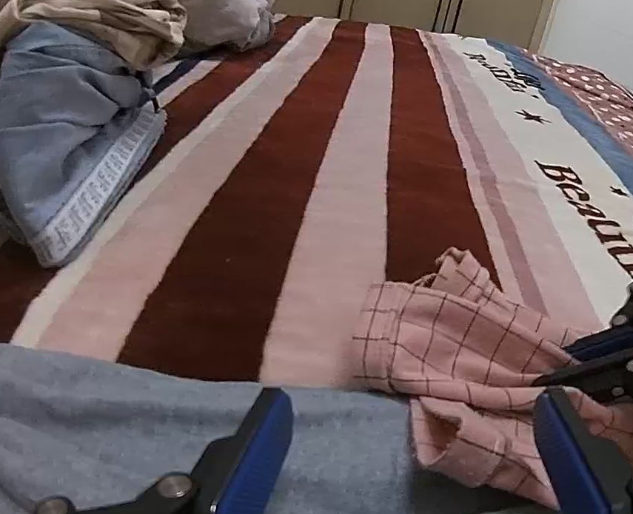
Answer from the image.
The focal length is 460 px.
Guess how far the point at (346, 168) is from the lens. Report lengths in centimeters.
39.8 centimeters

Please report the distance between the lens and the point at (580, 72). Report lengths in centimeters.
95.9 centimeters

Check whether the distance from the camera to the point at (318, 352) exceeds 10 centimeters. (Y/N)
Y

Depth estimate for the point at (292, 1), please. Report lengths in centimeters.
171.8 centimeters

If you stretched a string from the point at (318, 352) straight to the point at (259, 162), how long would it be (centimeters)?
22.8 centimeters

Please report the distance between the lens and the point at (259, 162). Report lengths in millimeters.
402 millimeters

